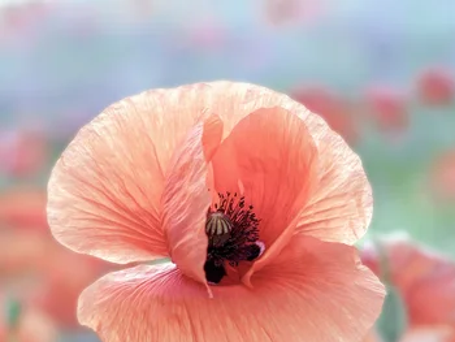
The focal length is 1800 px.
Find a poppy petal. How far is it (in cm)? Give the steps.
Pixel: (237, 323)
Edges: (81, 323), (380, 307)
Size in the image = sqrt((380 - 81)^2 + (323 - 307)^2) = 299 px
Actual size ≈ 6.7 cm
Depth = focal length * actual size / size in the image = 1800 * 6.7 / 299 = 40.3 cm
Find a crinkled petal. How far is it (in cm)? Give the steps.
Pixel: (144, 152)
Edges: (51, 178), (358, 160)
Size in the image = sqrt((358 - 51)^2 + (178 - 160)^2) = 308 px
Actual size ≈ 7.1 cm
Depth = focal length * actual size / size in the image = 1800 * 7.1 / 308 = 41.5 cm
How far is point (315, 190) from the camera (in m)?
0.410
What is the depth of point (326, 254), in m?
0.408
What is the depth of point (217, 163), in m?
0.429
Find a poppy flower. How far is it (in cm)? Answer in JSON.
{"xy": [217, 238], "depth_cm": 43.3}
